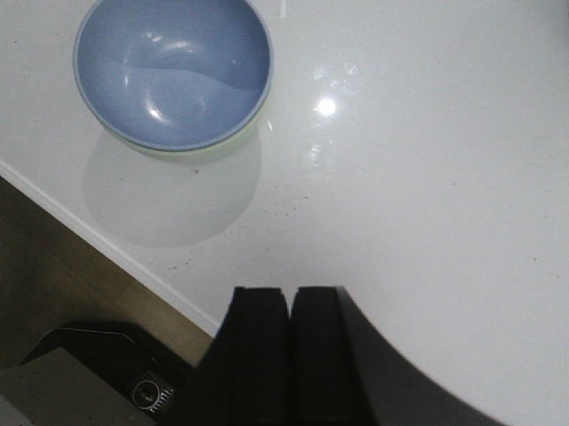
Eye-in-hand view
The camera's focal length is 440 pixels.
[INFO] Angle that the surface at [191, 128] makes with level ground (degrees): 8
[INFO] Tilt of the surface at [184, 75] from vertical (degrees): 77
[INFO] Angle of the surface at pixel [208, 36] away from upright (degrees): 28
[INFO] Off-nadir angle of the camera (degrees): 19
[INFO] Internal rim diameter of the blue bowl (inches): 5.2
